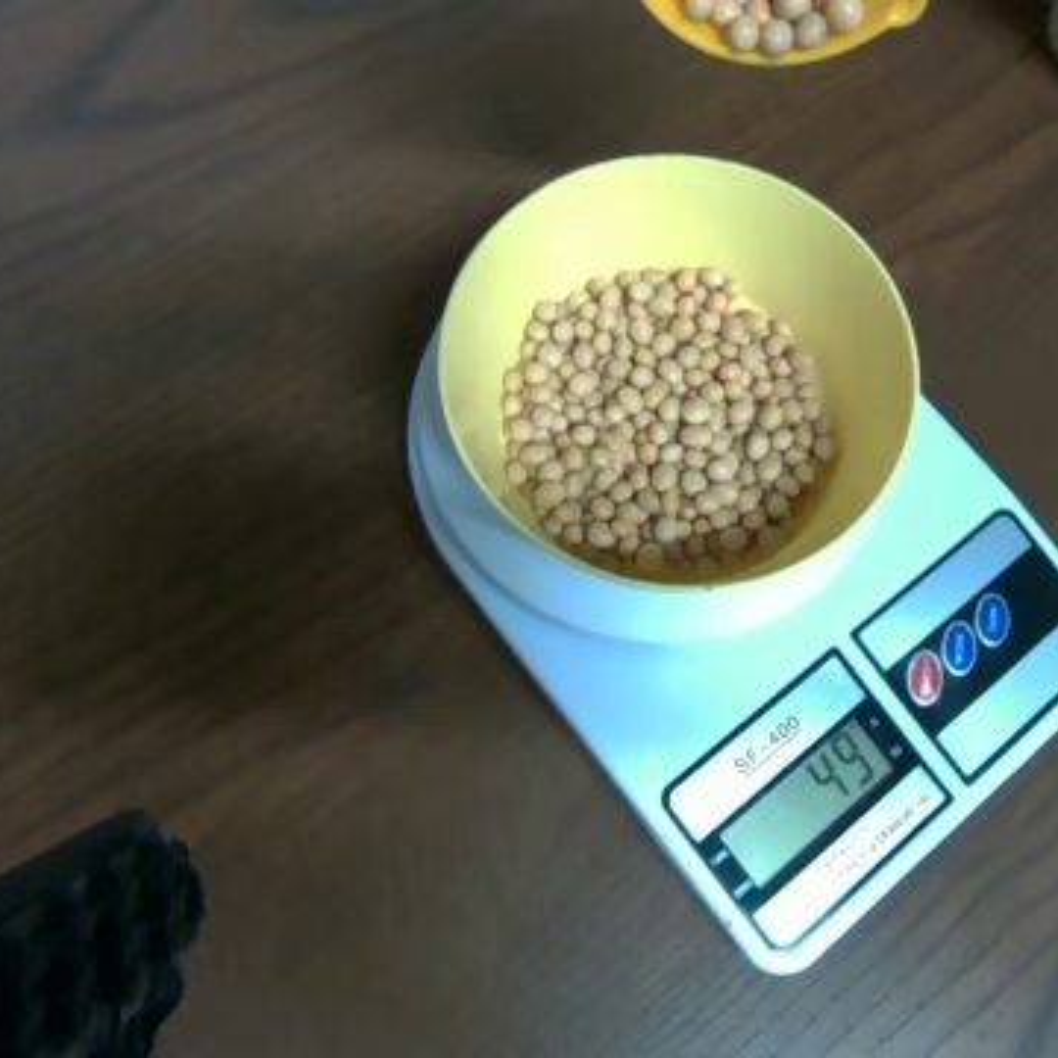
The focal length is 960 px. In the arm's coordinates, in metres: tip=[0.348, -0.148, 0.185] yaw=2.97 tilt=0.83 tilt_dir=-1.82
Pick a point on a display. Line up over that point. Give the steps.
Display: at (830, 780)
Going straight down, the gripper lands at: (582, 885)
Offset right in the image: about 0.068 m
Offset up in the image: about 0.028 m
Image right, in the arm's axes = (cos(yaw), sin(yaw)) = (cos(2.97), sin(2.97)) = (-0.985, 0.171)
Image up, in the arm's axes = (-sin(yaw), cos(yaw)) = (-0.171, -0.985)
Move = offset right * image right + offset up * image up = 0.068 * (-0.985, 0.171) + 0.028 * (-0.171, -0.985) = (-0.072, -0.016) m
Target = tip + move = (0.348, -0.148) + (-0.072, -0.016) = (0.276, -0.164) m
Distance to move = sqrt((-0.072)^2 + (-0.016)^2) = 0.074 m
Lined up already (within 0.02 m)? 0.074 >= 0.02, so no
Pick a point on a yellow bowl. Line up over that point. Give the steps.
Yellow bowl: at (659, 210)
Going straight down, the gripper lands at: (582, 885)
Offset right in the image: about 0.014 m
Offset up in the image: about 0.176 m
Image right, in the arm's axes = (cos(yaw), sin(yaw)) = (cos(2.97), sin(2.97)) = (-0.985, 0.171)
Image up, in the arm's axes = (-sin(yaw), cos(yaw)) = (-0.171, -0.985)
Move = offset right * image right + offset up * image up = 0.014 * (-0.985, 0.171) + 0.176 * (-0.171, -0.985) = (-0.044, -0.171) m
Target = tip + move = (0.348, -0.148) + (-0.044, -0.171) = (0.304, -0.319) m
Distance to move = sqrt((-0.044)^2 + (-0.171)^2) = 0.177 m
Lined up already (within 0.02 m)? 0.177 >= 0.02, so no
